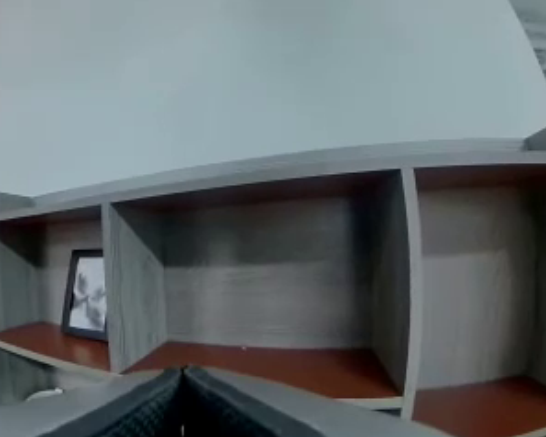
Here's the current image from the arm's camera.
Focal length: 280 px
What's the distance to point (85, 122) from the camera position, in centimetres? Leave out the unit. 43.1
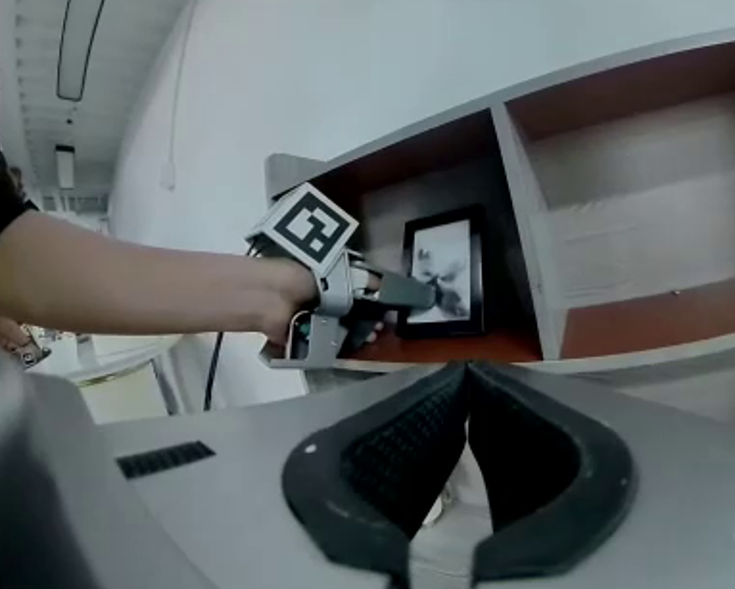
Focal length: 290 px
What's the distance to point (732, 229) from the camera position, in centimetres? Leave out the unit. 13.6
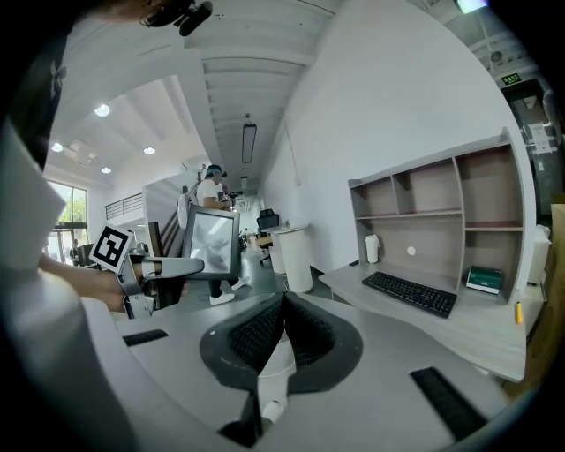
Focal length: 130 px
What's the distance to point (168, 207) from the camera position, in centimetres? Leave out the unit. 288.4
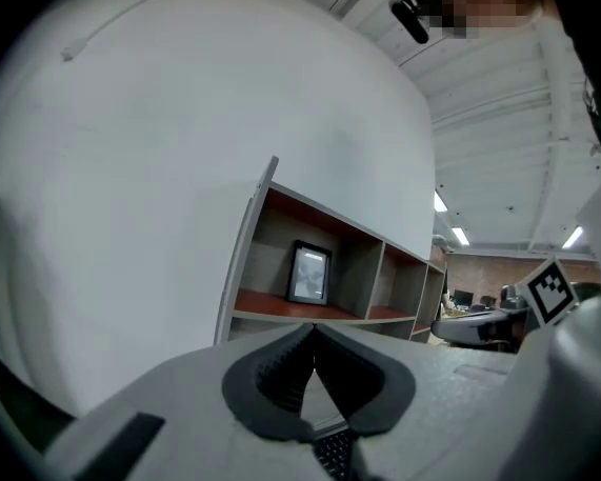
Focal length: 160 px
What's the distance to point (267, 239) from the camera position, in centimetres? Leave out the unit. 38.2
